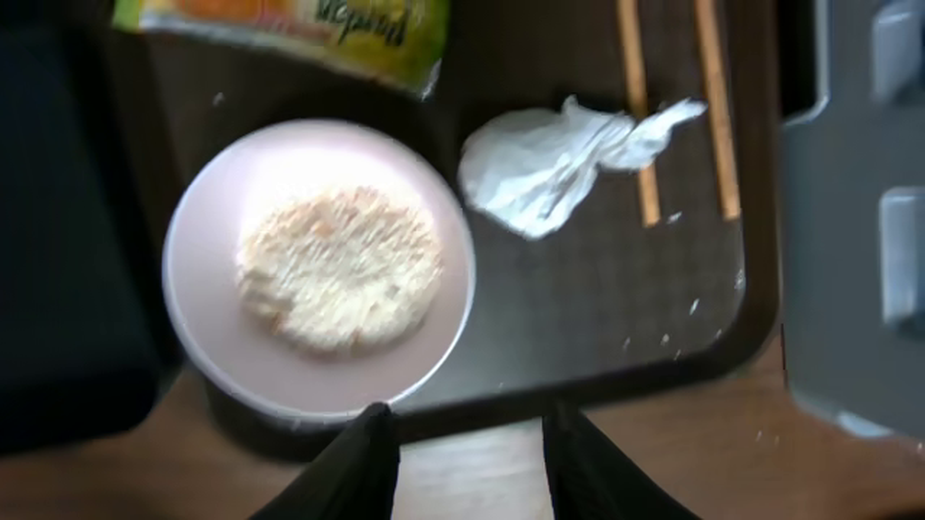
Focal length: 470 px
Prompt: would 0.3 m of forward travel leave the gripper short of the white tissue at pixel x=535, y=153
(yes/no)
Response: no

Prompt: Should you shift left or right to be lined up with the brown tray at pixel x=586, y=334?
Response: right

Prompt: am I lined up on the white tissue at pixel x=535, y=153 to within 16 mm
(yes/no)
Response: no

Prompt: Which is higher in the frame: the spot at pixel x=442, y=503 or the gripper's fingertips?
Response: the gripper's fingertips

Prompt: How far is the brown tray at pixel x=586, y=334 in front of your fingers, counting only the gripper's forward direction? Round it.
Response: 14 cm

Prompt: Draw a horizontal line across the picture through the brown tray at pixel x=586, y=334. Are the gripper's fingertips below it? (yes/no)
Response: yes

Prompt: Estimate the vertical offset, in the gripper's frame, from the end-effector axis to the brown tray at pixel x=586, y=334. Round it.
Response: 7 cm down

